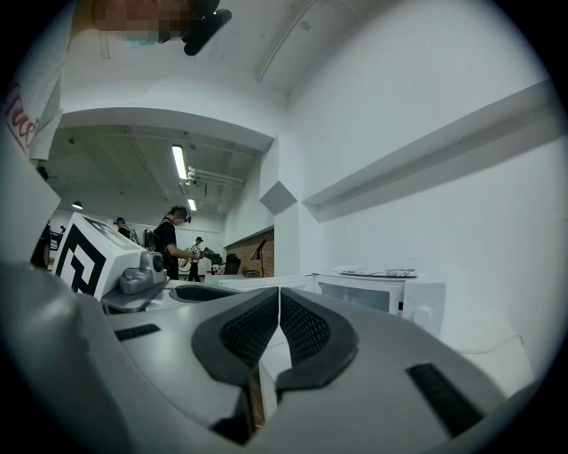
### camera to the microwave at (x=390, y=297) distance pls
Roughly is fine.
It's about 27 centimetres away.

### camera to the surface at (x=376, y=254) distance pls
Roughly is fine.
It's about 61 centimetres away.

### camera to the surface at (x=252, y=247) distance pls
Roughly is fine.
It's about 238 centimetres away.

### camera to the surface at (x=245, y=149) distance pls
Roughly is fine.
It's about 251 centimetres away.

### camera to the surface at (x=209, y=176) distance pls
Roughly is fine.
It's about 279 centimetres away.

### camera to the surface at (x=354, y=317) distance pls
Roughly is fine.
It's about 6 centimetres away.

